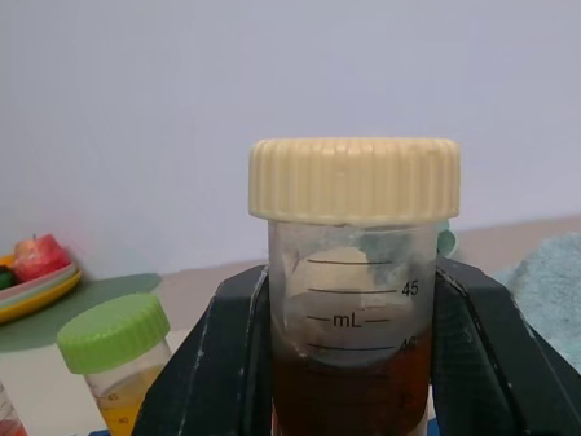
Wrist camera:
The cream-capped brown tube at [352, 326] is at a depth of 7.5cm.
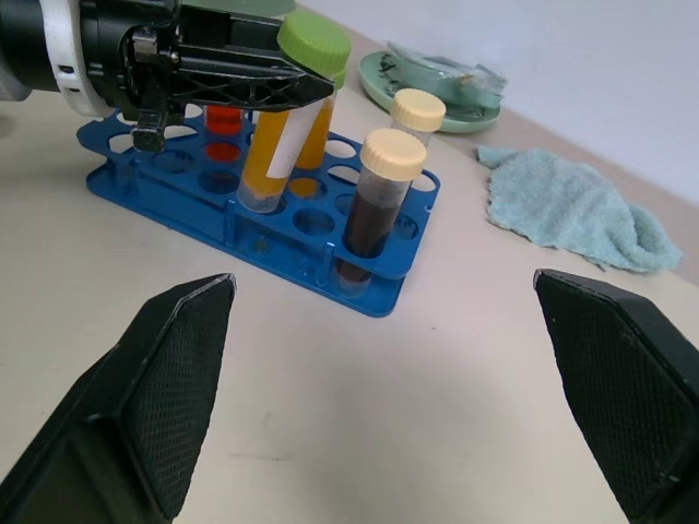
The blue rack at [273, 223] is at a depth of 27.0cm.
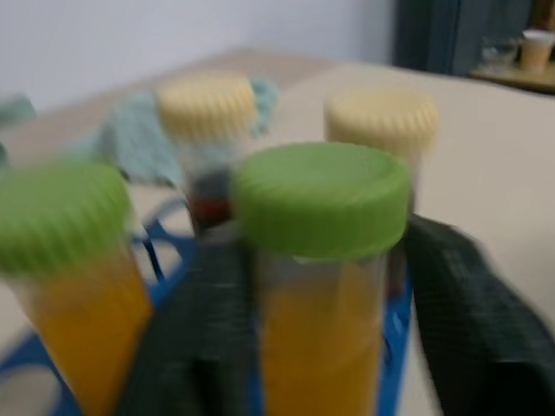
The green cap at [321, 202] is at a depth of 7.7cm.
